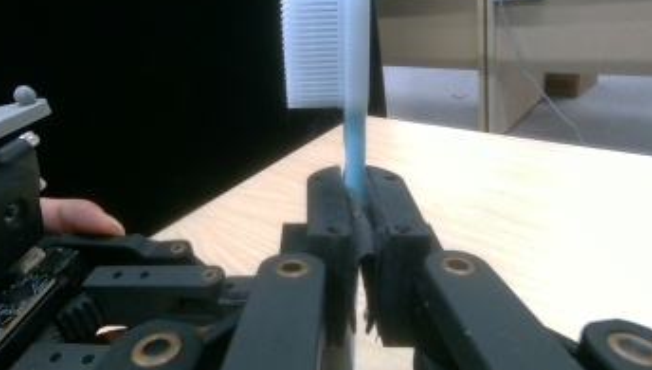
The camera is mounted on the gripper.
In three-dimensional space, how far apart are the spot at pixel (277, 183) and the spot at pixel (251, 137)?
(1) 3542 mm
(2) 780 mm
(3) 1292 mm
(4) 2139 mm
2
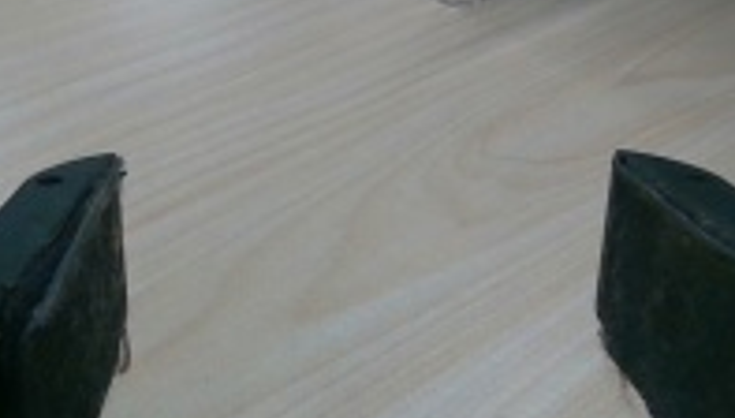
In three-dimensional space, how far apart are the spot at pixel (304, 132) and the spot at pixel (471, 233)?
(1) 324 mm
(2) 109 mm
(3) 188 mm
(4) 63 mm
4
